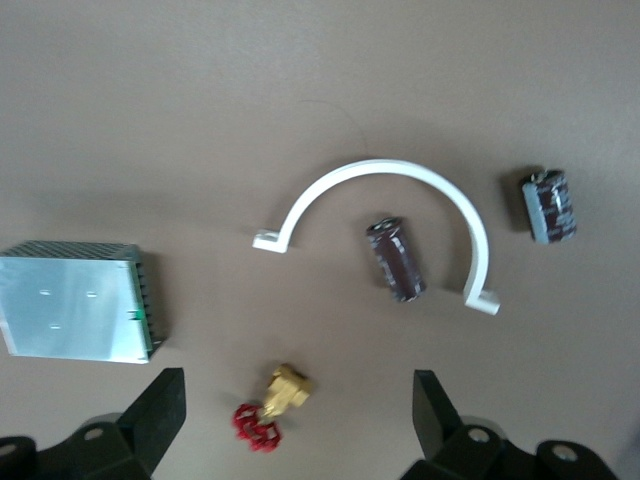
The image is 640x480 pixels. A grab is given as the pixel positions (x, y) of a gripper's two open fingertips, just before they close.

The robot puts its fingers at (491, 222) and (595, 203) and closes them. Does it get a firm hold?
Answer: Yes

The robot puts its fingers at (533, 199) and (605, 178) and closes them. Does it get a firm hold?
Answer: No

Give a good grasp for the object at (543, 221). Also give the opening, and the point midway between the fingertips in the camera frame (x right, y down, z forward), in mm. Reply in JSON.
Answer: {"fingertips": [[506, 213], [575, 192]], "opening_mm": 50, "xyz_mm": [163, -31, 289]}

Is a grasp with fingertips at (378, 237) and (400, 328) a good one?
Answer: No

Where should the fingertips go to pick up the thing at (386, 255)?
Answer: [[368, 266], [425, 246]]

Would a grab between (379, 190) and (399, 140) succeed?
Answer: Yes

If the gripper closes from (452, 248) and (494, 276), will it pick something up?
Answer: Yes

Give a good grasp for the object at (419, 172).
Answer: [[404, 187], [418, 149]]

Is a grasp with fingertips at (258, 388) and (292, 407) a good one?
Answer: Yes

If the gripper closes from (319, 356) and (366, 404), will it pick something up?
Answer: No

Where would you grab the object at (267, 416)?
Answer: [[256, 387], [295, 407]]

